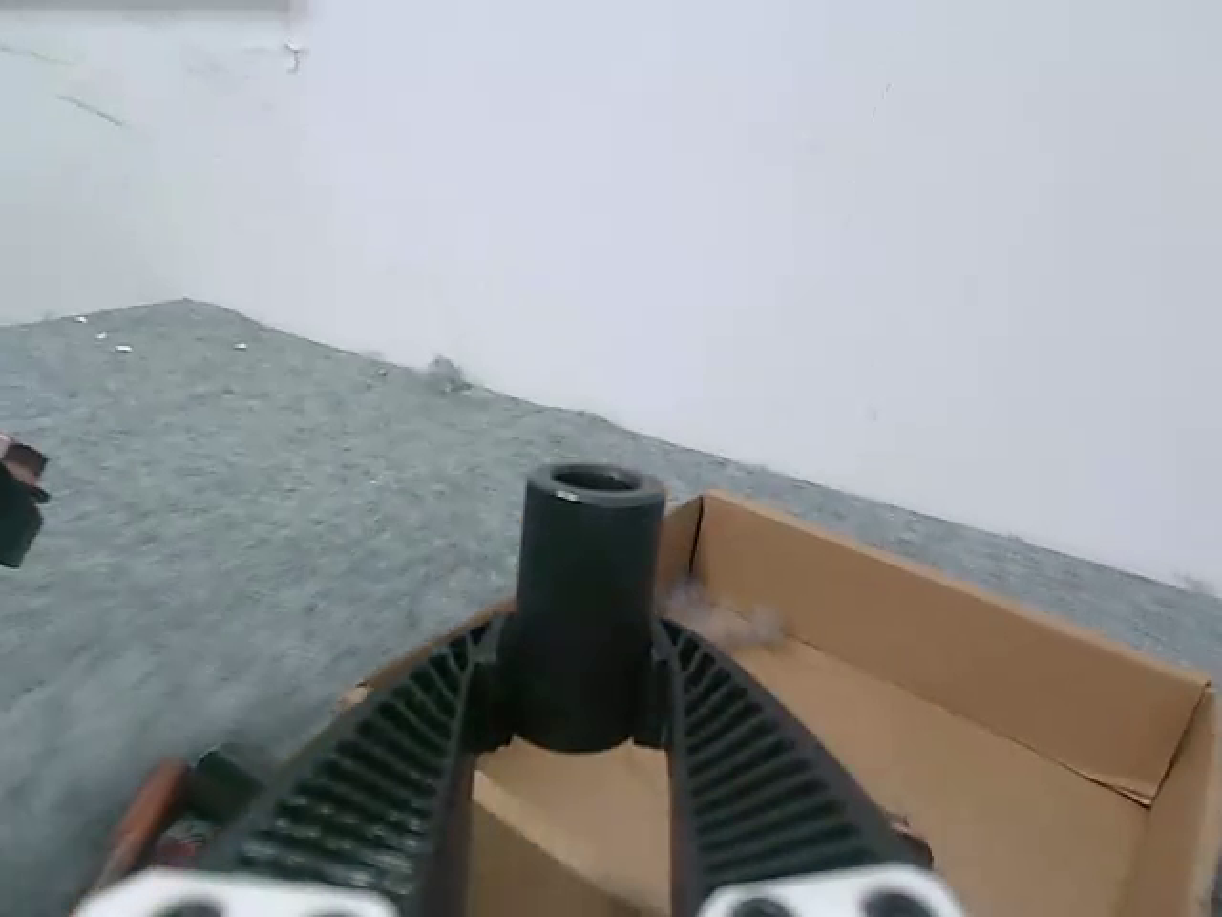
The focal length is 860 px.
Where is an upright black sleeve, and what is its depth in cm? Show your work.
Location: (589, 575)
Edges: (569, 752), (591, 463)
Size in the image = √((591 − 569)² + (752 − 463)²) = 290 px
Physical size ≈ 3.9 cm
Depth = focal length × physical size / size in the image = 860 × 3.9 / 290 = 11.6 cm
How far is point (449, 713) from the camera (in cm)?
9.9
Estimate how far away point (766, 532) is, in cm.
29.8
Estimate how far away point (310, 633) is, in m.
0.294
